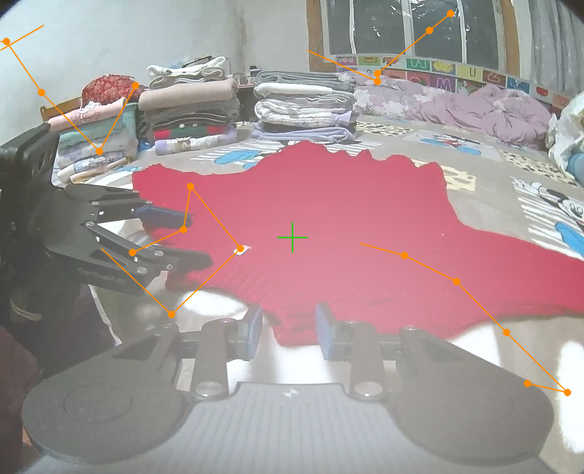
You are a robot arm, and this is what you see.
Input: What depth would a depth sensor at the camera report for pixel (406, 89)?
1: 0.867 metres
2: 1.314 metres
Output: 2
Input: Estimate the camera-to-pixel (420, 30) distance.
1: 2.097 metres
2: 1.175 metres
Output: 2
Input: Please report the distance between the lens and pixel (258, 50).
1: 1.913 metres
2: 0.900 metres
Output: 1
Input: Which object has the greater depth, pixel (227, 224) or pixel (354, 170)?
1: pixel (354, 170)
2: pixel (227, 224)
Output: 1
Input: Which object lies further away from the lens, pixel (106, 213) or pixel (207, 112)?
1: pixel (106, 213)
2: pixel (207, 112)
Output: 2
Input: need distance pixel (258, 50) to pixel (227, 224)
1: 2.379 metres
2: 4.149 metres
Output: 1
